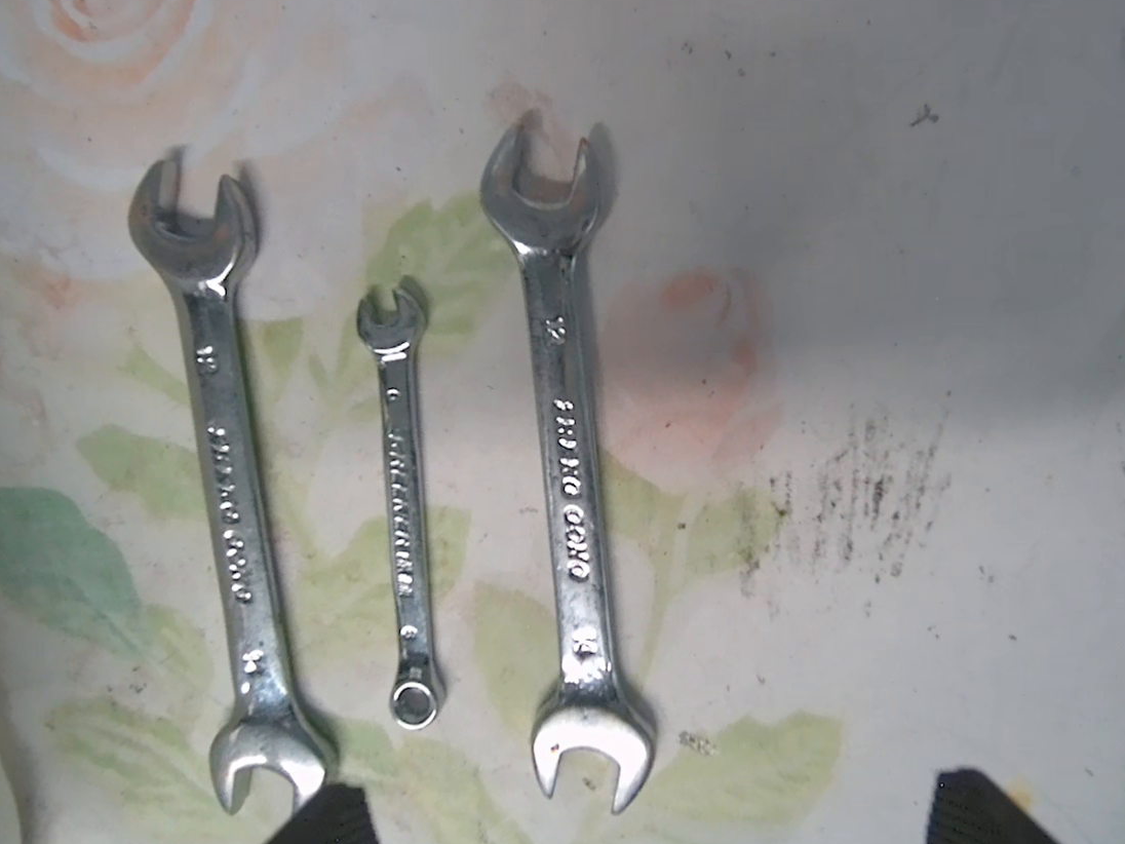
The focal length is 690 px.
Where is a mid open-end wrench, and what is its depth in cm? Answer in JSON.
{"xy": [393, 333], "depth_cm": 15.9}
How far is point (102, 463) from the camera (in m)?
0.169
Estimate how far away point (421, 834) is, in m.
0.178
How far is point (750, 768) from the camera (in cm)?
17.2
